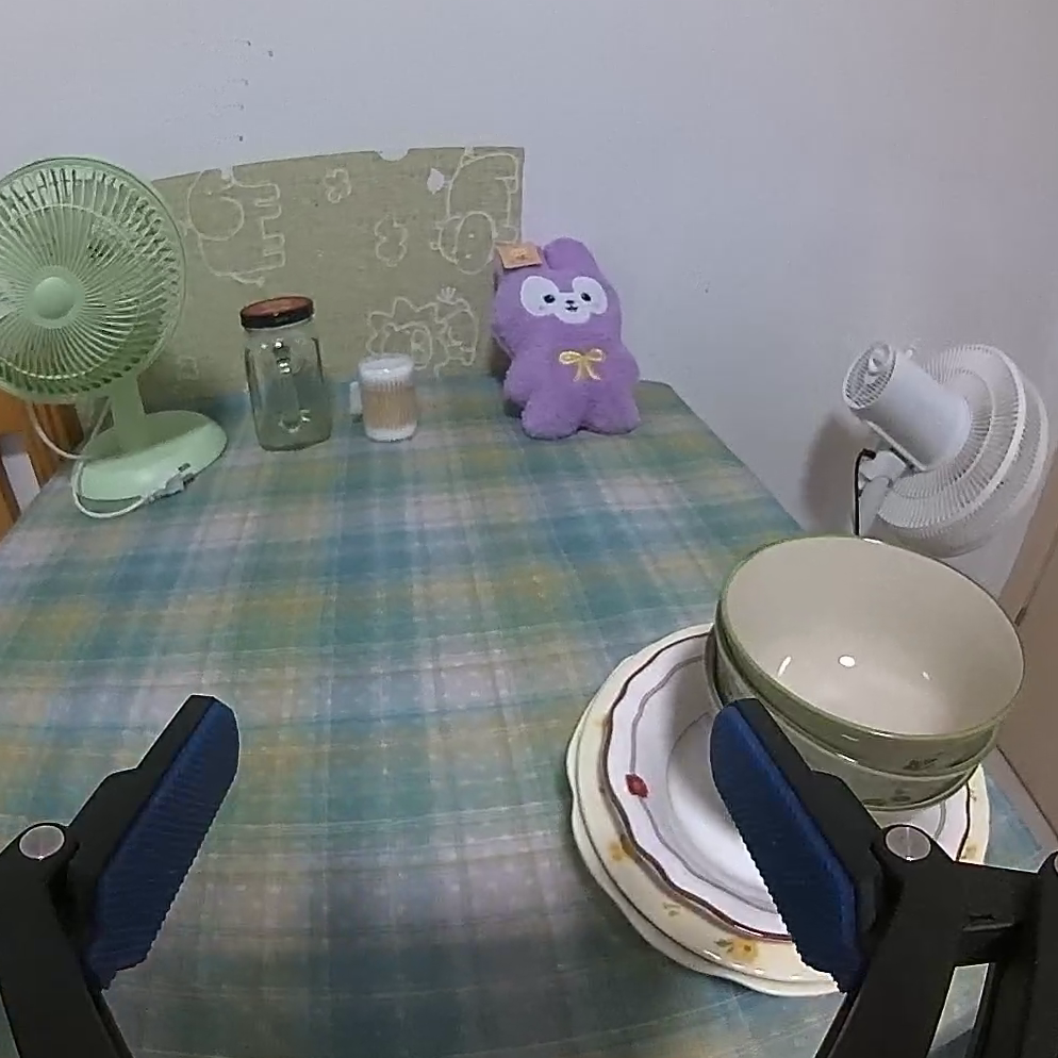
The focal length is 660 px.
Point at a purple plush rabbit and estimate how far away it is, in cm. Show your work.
Location: (557, 313)
Edges: (504, 351), (620, 330)
Size in pixels = √((620 - 504)² + (351 - 330)²) = 118 px
Actual size ≈ 11.8 cm
Depth = focal length × actual size / size in pixels = 660 × 11.8 / 118 = 66.0 cm
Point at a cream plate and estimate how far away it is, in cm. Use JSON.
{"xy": [680, 831], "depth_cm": 23.8}
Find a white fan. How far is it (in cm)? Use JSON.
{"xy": [964, 424], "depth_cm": 62.0}
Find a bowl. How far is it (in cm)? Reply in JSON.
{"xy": [870, 649], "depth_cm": 23.5}
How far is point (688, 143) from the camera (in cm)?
62.3
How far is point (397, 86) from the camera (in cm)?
56.6
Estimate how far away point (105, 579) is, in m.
0.452
